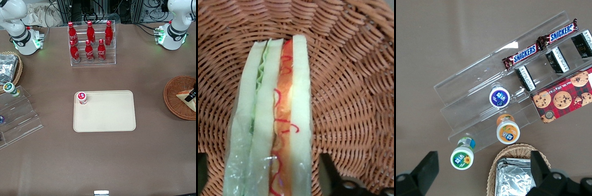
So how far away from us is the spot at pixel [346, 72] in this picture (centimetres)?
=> It's roughly 20.7 centimetres from the lens.
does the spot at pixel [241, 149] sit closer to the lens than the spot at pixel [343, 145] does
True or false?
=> true
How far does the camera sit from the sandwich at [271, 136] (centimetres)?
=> 13.1 centimetres from the camera.
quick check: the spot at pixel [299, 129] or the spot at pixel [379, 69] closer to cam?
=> I'd say the spot at pixel [299, 129].
